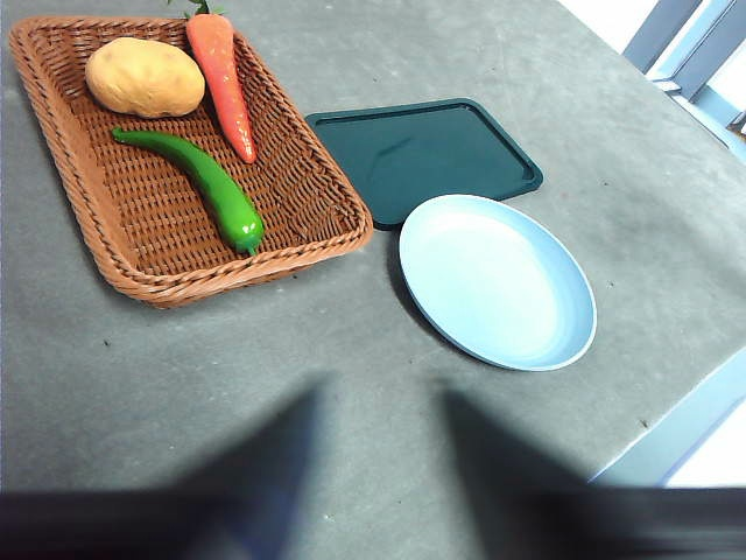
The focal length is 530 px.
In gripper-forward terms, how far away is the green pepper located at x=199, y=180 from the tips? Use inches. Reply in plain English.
Along the tool axis, the green pepper located at x=199, y=180 sits beyond the tool tip by 11.9 inches.

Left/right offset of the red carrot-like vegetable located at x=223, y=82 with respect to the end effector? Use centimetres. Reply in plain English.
Lining my fingers up with the red carrot-like vegetable located at x=223, y=82 takes a sideways move of 13.9 centimetres left.

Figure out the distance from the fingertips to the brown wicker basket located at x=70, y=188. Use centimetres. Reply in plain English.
The distance from the fingertips to the brown wicker basket located at x=70, y=188 is 30.1 centimetres.

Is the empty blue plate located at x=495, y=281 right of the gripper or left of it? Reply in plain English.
Relative to the end effector, the empty blue plate located at x=495, y=281 falls on the right.

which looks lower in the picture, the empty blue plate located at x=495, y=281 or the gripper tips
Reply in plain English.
In the picture, the gripper tips appear lower than the empty blue plate located at x=495, y=281.

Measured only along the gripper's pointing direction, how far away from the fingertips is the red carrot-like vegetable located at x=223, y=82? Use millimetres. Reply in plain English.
The along-axis distance from the fingertips to the red carrot-like vegetable located at x=223, y=82 works out to 384 millimetres.

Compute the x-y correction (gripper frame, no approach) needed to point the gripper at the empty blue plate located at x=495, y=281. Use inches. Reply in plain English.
The sideways and vertical offset from the gripper's axis to the empty blue plate located at x=495, y=281 is 4.4 inches right and 4.3 inches down.

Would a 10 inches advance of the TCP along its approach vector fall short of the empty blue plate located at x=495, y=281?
Yes

